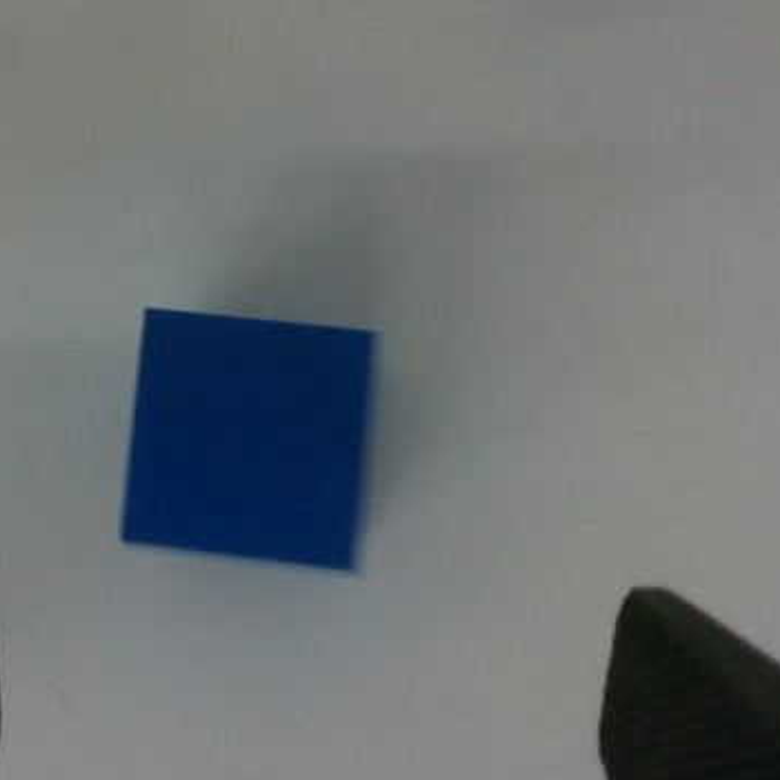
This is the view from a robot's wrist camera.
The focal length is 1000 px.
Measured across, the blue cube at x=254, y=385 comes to 5 centimetres.
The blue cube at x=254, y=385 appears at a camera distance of 21 centimetres.
